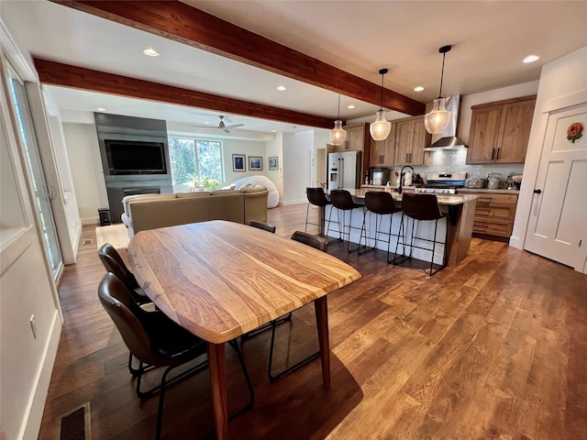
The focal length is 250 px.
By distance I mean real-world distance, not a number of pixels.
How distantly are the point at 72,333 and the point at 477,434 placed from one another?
2.74 metres

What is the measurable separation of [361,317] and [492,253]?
2823 millimetres

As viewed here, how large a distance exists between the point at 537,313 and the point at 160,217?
4.49 meters

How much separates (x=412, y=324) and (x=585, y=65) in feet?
12.0

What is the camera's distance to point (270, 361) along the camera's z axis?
5.10 feet

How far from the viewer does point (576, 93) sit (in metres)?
2.95

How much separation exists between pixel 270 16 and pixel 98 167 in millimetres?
5831

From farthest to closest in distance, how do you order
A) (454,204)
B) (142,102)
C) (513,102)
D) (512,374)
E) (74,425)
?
(142,102)
(513,102)
(454,204)
(512,374)
(74,425)

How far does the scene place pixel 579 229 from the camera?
2.98 meters

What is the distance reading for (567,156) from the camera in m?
3.09

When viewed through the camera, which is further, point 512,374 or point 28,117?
point 28,117

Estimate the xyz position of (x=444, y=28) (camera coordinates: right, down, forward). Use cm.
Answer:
(148, -188, 242)

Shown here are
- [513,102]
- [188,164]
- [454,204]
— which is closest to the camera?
[454,204]

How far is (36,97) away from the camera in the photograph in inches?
114

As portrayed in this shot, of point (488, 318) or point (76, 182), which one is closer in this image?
point (488, 318)

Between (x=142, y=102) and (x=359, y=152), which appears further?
(x=359, y=152)

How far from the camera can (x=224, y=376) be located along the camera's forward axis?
92 centimetres

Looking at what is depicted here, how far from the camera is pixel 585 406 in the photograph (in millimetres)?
1314

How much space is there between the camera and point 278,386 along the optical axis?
1472mm

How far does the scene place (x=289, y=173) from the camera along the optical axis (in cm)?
863

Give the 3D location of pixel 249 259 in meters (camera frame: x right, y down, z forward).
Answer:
(-0.25, 0.23, 1.39)

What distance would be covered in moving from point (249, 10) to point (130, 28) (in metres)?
1.19

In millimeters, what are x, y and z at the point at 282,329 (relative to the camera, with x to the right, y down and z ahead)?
(-86, 895, 2006)
